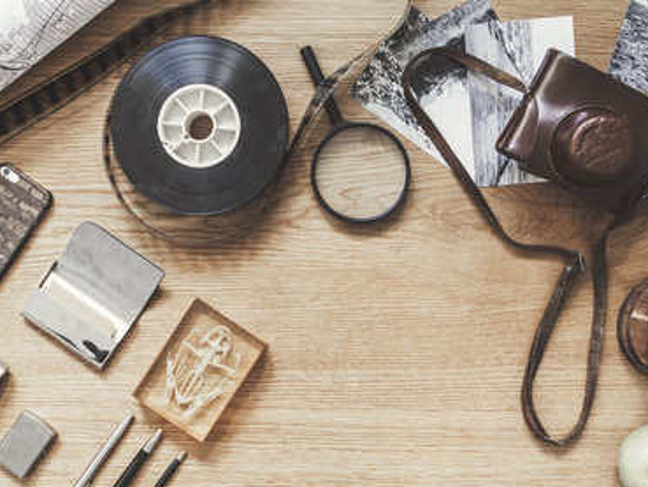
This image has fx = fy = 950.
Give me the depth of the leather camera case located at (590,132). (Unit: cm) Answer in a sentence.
Along the camera's viewing axis, the leather camera case located at (590,132) is 84.8 cm out.

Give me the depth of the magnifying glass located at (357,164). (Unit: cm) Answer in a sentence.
Along the camera's viewing axis, the magnifying glass located at (357,164) is 91.6 cm out.

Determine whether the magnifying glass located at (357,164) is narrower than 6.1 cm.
no

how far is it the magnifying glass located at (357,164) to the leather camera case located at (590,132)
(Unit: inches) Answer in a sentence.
Measured point to point, the magnifying glass located at (357,164) and the leather camera case located at (590,132) are 8.5 in apart.

